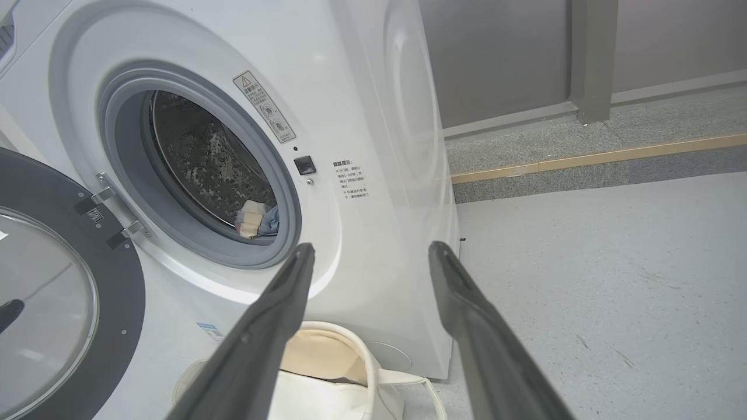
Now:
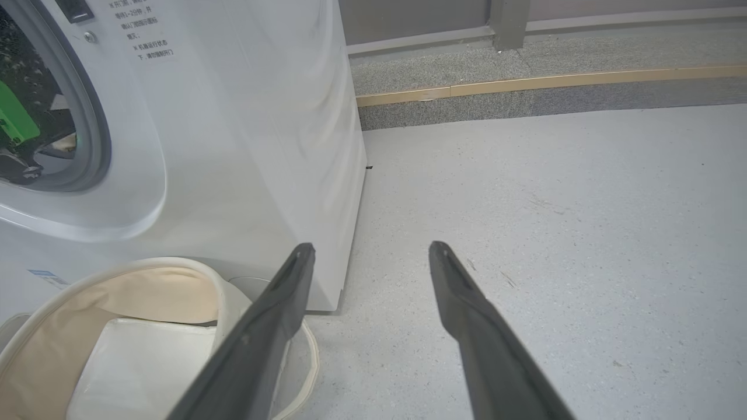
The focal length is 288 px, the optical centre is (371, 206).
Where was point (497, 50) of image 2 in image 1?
[582, 123]
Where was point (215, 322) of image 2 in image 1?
[344, 379]
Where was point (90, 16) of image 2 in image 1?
[313, 171]
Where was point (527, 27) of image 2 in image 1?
[612, 99]
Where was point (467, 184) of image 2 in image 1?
[566, 257]
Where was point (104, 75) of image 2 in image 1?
[312, 201]
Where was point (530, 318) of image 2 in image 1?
[654, 403]
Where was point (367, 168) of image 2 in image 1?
[461, 240]
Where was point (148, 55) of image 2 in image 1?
[352, 196]
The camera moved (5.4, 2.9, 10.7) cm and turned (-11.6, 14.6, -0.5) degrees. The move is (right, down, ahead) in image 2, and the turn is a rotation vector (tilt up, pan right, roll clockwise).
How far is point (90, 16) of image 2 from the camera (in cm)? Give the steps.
Same point in image 1: (313, 171)
Lens distortion: too large to triangulate
Estimated depth ~ 19.9 cm
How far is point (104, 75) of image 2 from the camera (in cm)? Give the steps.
Same point in image 1: (312, 201)
Lens distortion: too large to triangulate
Estimated depth ~ 23.3 cm
